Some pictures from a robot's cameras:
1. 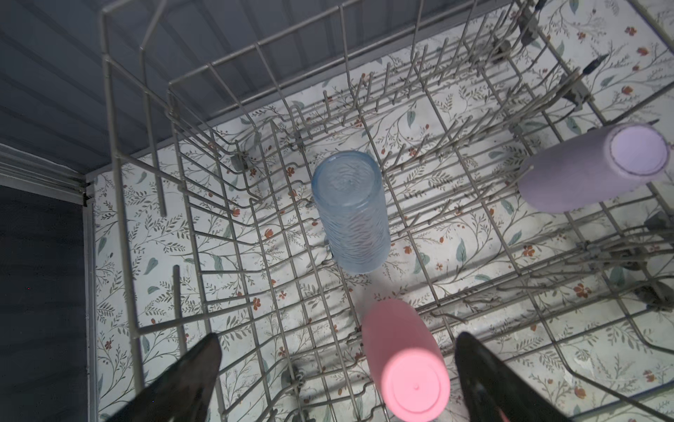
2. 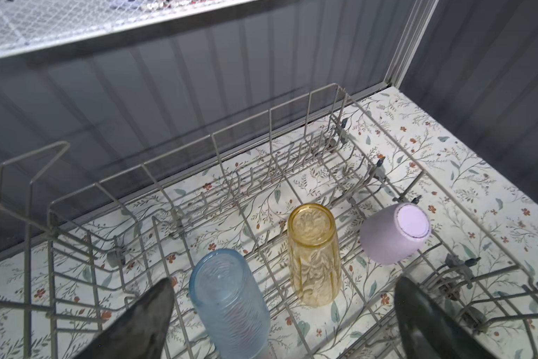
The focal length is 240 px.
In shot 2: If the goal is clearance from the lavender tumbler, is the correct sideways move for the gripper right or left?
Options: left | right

left

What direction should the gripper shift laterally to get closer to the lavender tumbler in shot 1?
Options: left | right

right

